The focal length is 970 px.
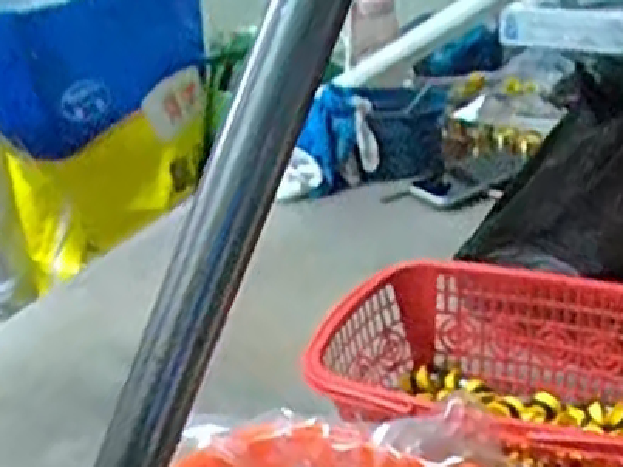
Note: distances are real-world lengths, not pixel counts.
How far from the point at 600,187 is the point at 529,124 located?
503 mm

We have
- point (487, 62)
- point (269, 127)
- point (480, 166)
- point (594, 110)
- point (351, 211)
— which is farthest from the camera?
point (487, 62)

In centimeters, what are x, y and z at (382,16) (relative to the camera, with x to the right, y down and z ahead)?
(10.9, -33.2, 148.3)

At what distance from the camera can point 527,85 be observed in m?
1.433

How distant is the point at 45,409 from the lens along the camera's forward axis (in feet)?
2.795

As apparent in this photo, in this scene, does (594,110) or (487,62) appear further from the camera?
(487,62)

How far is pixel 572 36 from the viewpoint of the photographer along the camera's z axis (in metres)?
1.431

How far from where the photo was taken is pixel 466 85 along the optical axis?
1.485 m

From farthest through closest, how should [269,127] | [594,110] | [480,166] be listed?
1. [480,166]
2. [594,110]
3. [269,127]

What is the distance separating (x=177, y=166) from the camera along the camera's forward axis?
5.176ft

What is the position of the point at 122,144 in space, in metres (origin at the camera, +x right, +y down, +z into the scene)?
(-0.307, -0.145, 1.596)

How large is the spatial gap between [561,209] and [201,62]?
3.132 ft

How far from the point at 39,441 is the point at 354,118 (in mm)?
568

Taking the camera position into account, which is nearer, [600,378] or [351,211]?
[600,378]

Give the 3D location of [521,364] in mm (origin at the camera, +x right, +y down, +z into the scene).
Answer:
(171, 106, 789)

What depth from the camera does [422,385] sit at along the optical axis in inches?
30.62

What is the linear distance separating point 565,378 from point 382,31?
2.771ft

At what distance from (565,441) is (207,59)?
4.011 feet

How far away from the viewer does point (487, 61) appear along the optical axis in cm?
149.6

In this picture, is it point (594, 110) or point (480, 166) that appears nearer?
point (594, 110)

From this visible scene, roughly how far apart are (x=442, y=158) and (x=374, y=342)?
25.54 inches

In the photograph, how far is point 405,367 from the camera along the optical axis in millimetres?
798

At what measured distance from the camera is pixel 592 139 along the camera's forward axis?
2.453 feet
